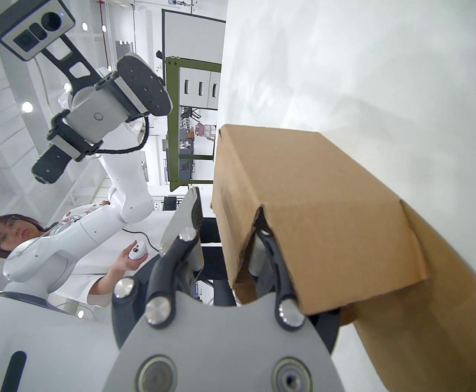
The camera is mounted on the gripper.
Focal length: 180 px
(1) How far does the camera sit from point (115, 30)?
Solution: 481.5 centimeters
(2) Find the depth of the carton at pixel (315, 208).
Solution: 7.4 centimeters
(3) I want to know how far the carton at pixel (315, 208) is from point (389, 258).
Solution: 3.6 centimeters
(4) What distance separates point (419, 301) from the camera?
Solution: 7.0 centimeters
(5) Kindly provide the distance between point (291, 269) and point (63, 346).
Solution: 47.8 centimeters
(6) How long would a straight line from point (412, 102) to point (419, 301) be?
Solution: 9.3 centimeters
(7) Work out which of point (412, 102) and point (63, 346) is closer to the camera.
Solution: Point (412, 102)
